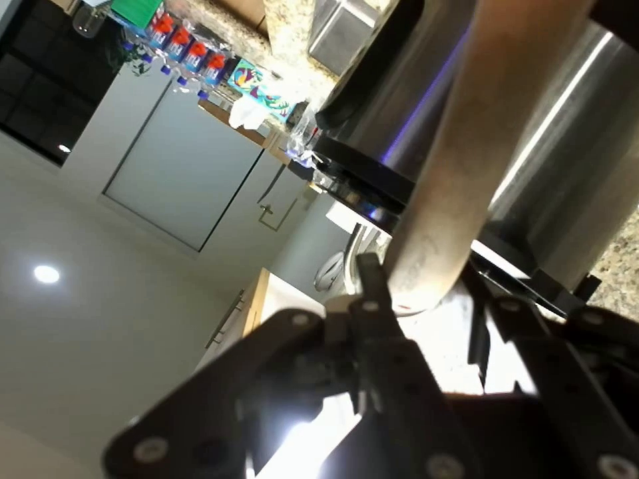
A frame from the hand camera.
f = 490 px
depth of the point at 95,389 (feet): 15.0
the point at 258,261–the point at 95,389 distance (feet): 6.5
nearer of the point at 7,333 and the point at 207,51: point at 207,51
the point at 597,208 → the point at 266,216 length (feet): 16.1
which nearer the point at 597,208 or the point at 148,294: point at 597,208
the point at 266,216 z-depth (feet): 16.9
